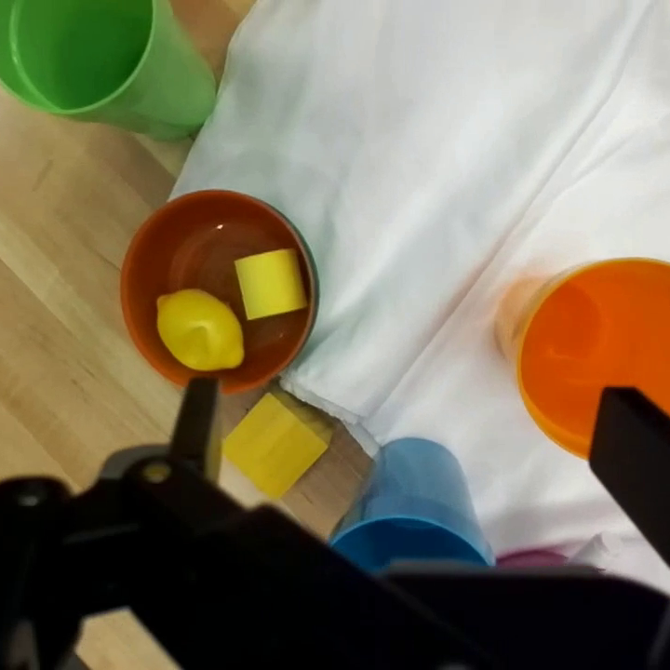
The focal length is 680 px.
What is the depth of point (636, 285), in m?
0.304
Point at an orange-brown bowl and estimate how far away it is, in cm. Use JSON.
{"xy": [194, 252], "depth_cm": 44.6}
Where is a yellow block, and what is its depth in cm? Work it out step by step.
Position in the image: (275, 447)
Opposite edges: (247, 412), (309, 468)
Size in pixels = √((309 - 247)² + (468 - 412)²) = 84 px
Actual size ≈ 5.1 cm
Depth = focal length · actual size / size in pixels = 680 · 5.1 / 84 = 41.3 cm
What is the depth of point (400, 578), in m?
0.094
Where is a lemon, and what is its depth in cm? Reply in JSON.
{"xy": [199, 329], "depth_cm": 40.3}
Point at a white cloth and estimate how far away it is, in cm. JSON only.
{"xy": [398, 176], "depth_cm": 42.5}
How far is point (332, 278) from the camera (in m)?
0.439
